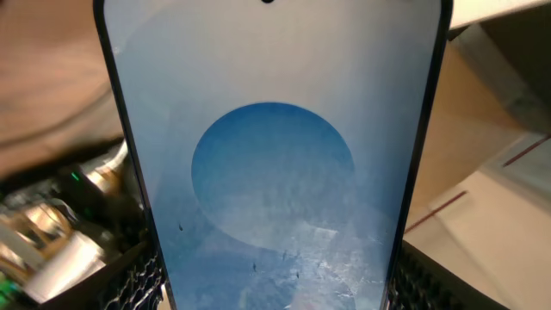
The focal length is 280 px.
Operator: Judging from the image, how far is the spot at pixel <72, 231> from the phone at <275, 164> in m? Number only.
Robot: 0.513
Operator: From this vantage point, how far off is the spot at pixel <334, 123> in m? Number only.
Robot: 0.073
Operator: Estimate the camera's range to the spot at pixel <455, 238>. (Unit: m) Number only.
Robot: 2.473
Operator: how far apart the spot at pixel <455, 238> and the spot at pixel <479, 146>
(Unit: m) Number only.
Robot: 2.029
